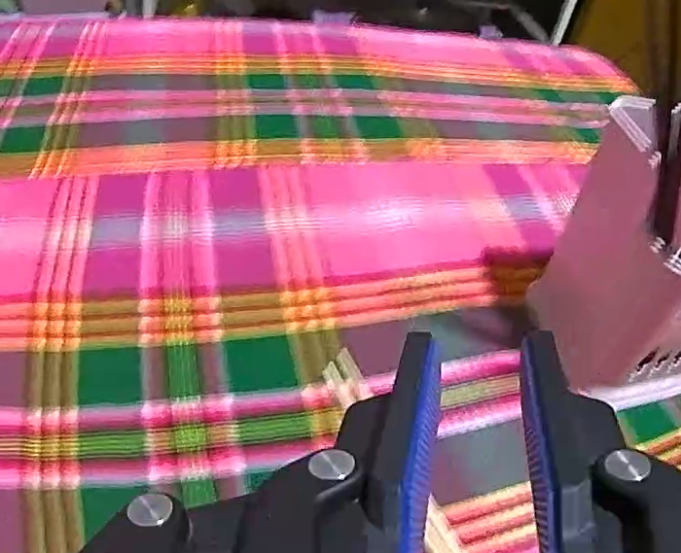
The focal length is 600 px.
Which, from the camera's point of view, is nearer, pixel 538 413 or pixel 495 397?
pixel 538 413

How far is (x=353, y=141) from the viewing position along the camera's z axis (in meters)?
0.444

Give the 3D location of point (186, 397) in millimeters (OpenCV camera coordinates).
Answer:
(-78, 60, 288)

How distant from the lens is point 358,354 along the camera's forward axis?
319 millimetres

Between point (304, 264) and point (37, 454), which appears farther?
point (304, 264)

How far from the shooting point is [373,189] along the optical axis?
1.347ft

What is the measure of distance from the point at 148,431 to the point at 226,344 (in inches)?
2.54

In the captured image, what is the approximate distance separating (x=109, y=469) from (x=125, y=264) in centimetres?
12.4

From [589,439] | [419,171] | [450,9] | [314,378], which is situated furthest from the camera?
[450,9]

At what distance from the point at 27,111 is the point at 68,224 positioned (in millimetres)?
140

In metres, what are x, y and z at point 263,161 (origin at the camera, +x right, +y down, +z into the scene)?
(-0.056, -0.079, 0.415)

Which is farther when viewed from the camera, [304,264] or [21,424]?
[304,264]

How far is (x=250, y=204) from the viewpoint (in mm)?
384

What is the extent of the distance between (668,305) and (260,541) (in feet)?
0.800

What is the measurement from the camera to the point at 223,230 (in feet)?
1.200

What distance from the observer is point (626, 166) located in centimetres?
26.0

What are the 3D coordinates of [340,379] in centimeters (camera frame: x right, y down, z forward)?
(-0.1, 5.3, 30.6)

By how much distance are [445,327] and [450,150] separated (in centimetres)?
17.7

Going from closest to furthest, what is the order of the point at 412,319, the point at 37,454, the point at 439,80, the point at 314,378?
1. the point at 37,454
2. the point at 314,378
3. the point at 412,319
4. the point at 439,80

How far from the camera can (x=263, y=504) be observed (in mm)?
78

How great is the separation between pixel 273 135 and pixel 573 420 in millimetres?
381

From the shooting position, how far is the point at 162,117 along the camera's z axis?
435 millimetres

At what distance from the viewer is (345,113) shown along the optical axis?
472 mm
